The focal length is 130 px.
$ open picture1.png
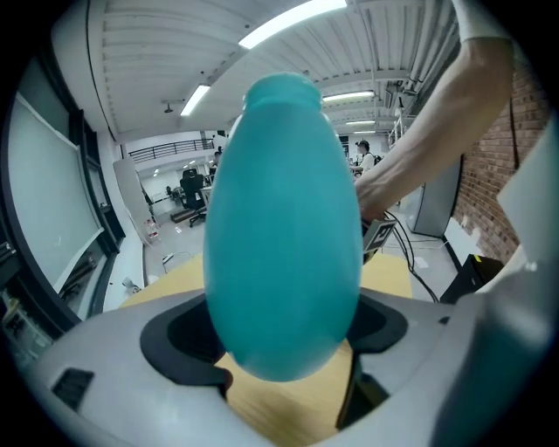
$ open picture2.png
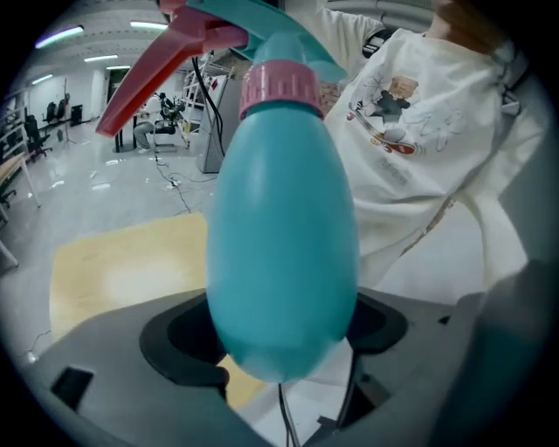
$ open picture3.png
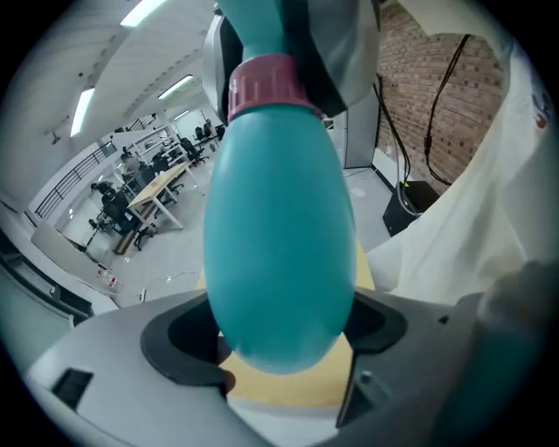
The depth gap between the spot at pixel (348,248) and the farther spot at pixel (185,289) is 118.4 cm.
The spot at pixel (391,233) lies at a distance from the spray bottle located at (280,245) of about 161.7 cm.
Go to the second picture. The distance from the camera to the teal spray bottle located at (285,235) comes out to 5.0 cm.
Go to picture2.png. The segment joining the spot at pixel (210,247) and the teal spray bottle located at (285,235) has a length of 4.0 cm.
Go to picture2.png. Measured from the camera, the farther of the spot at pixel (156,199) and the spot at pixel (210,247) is the spot at pixel (156,199).
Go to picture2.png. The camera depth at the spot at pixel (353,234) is 6.3 cm.
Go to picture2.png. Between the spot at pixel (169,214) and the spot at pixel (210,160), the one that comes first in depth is the spot at pixel (169,214).
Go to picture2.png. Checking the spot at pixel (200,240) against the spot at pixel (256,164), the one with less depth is the spot at pixel (256,164).
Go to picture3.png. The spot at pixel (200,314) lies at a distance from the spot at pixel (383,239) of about 159.2 cm.
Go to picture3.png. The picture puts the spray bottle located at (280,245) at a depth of 5.2 cm.
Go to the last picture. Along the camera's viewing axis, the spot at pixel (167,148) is 326.9 cm out.
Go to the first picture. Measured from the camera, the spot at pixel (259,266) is 5.2 cm away.
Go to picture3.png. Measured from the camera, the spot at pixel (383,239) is 117.0 cm away.
